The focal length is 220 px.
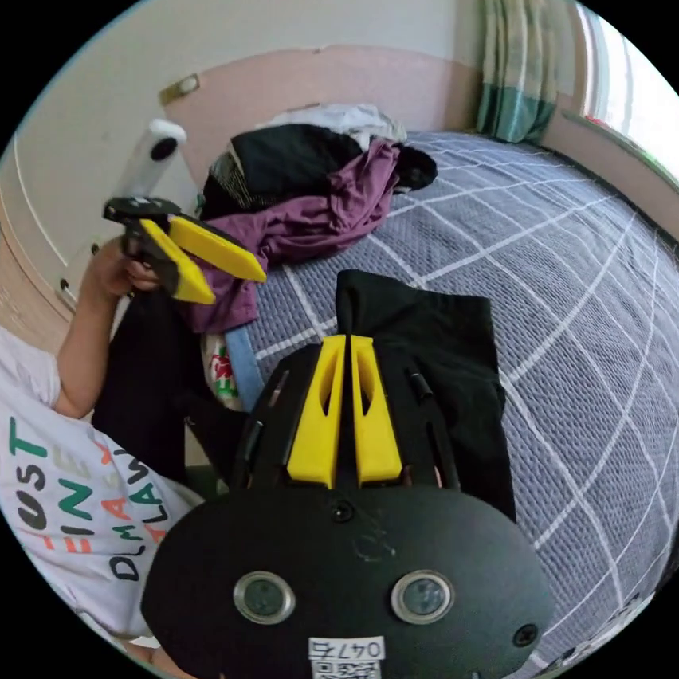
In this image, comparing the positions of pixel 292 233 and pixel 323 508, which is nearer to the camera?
pixel 323 508

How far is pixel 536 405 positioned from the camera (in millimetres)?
210

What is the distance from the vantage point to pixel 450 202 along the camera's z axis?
44.8 centimetres

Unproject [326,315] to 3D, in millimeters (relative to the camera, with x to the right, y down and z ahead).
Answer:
(-19, -33, 315)

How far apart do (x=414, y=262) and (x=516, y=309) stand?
186 millimetres

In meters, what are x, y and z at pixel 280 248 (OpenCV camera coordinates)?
(-0.105, -0.161, 0.372)

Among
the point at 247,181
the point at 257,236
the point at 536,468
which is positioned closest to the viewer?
the point at 536,468

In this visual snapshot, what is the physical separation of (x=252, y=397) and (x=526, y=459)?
344 mm

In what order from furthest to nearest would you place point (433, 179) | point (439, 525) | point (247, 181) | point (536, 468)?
point (433, 179) > point (247, 181) > point (536, 468) > point (439, 525)

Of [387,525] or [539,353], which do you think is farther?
[539,353]

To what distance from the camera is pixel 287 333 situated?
0.307m

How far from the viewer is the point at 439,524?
39 millimetres

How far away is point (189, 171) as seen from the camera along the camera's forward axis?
31.86 inches

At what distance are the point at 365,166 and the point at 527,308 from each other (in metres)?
0.468

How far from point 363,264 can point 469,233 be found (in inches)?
9.76

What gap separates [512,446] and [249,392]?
32.9cm

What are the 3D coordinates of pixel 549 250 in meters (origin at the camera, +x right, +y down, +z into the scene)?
(0.458, -0.198, 0.332)

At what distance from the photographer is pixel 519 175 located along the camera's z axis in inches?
21.68

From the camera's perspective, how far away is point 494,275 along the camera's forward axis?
0.324 metres

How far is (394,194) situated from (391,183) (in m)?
0.029

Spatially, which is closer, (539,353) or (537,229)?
(539,353)

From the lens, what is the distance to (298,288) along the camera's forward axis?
1.149 feet

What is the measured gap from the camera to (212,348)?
325 mm
